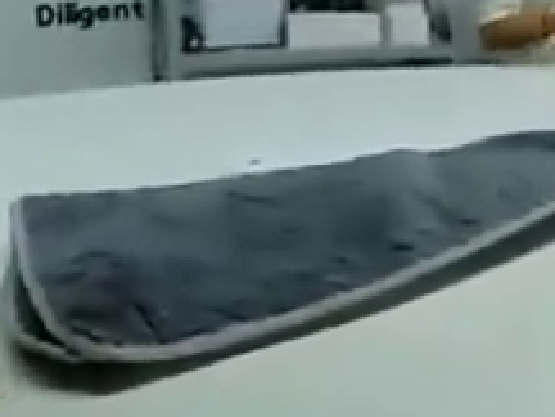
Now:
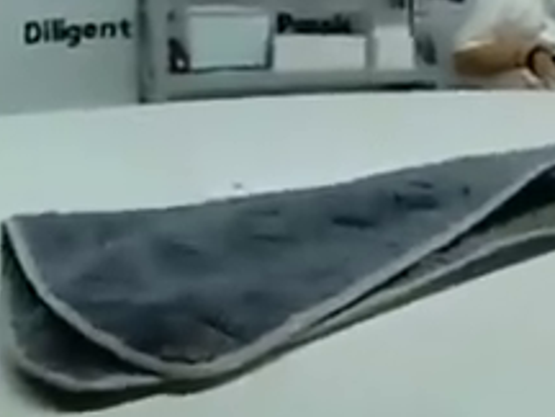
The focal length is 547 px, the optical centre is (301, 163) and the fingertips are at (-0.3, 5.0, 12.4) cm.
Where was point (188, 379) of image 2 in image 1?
[195, 361]
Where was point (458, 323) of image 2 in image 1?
[474, 303]
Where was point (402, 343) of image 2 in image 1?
[415, 324]
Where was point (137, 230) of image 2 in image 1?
[148, 208]
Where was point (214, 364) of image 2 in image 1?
[222, 345]
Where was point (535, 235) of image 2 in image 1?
[554, 214]
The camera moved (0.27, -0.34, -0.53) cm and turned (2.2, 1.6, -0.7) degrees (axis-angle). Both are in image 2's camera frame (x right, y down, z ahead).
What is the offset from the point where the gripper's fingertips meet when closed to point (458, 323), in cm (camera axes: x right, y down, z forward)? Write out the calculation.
Same point in image 1: (474, 303)
Lens distortion: too large to triangulate
Depth ≈ 24.1 cm
Right of the camera ≈ 7.4 cm
Down from the camera ≈ 7.5 cm
Offset = (right, down, depth) - fingertips = (7.4, 7.5, 24.1) - (-0.3, 5.0, 12.4) = (7.7, 2.5, 11.7) cm
If I closed now, would that point be between the fingertips? no
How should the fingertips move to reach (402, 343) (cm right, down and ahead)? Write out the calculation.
Same point in image 1: (415, 324)
Lens distortion: small
Without the rotation = (415, 324) rotated by (-2.2, -1.6, 0.7) degrees = (398, 347)
Disparity in x = 398 - 402 = -4 px, too small to triangulate
Depth ≈ 22.5 cm
Right of the camera ≈ 4.4 cm
Down from the camera ≈ 7.8 cm
Offset = (right, down, depth) - fingertips = (4.4, 7.8, 22.5) - (-0.3, 5.0, 12.4) = (4.7, 2.8, 10.1) cm
If I closed now, would that point be between the fingertips? no
